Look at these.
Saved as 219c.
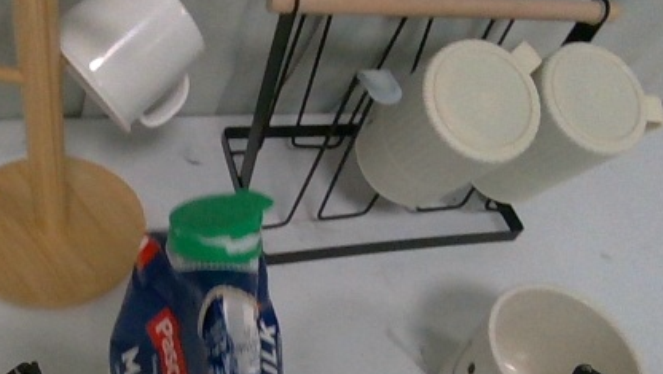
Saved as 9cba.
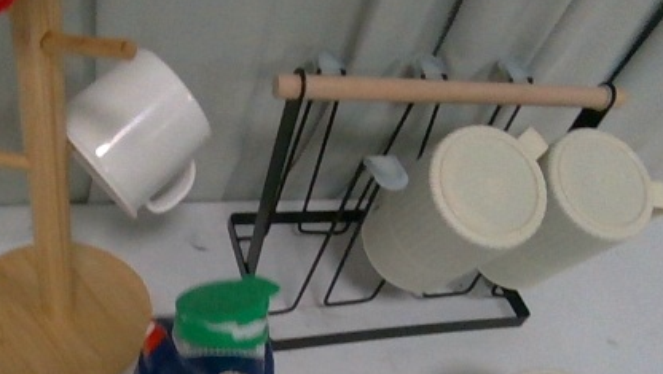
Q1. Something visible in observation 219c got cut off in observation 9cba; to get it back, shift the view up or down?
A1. down

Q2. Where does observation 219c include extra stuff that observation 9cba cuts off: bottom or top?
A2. bottom

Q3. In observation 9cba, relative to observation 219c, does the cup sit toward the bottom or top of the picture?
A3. bottom

